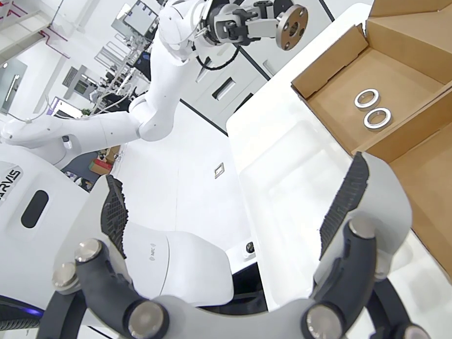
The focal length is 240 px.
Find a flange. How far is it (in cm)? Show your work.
Pixel: (292, 28)
Edges: (283, 49), (300, 5)
Size in the image = √((300 − 283)² + (49 − 5)²) = 47 px
Real size ≈ 5.5 cm
Distance from the camera = focal length × real size ÷ size in the image = 240 × 5.5 ÷ 47 = 28.1 cm
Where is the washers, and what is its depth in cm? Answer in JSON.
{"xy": [365, 97], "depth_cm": 51.2}
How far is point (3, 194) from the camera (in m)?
0.335
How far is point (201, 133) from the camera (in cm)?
309.0
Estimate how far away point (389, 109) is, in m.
0.455
